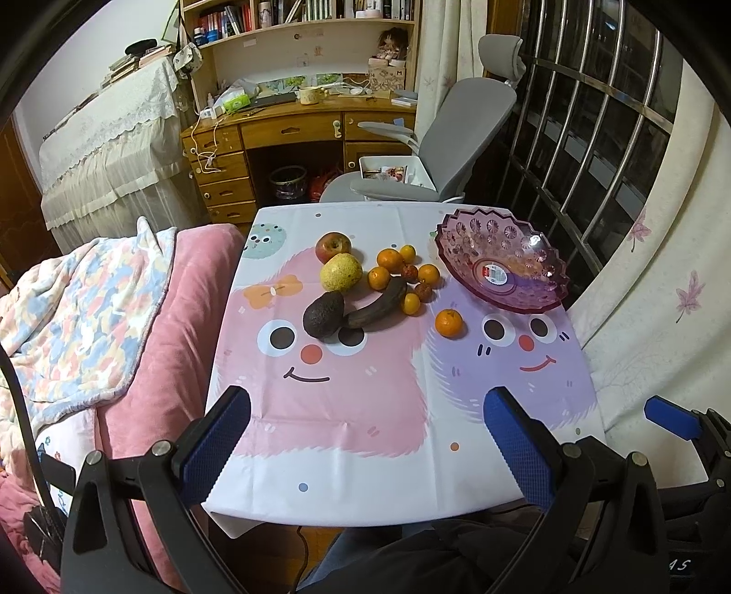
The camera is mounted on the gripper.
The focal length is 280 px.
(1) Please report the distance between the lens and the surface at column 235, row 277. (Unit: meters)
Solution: roughly 0.517 m
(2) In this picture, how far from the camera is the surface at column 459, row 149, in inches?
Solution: roughly 27.1 in
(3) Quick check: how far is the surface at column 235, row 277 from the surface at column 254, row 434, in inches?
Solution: roughly 12.2 in
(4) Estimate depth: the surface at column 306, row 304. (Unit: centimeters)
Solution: roughly 48.2 cm
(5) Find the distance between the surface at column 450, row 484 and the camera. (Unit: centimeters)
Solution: roughly 31.6 cm
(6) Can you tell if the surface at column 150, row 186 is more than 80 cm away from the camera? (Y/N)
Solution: Y
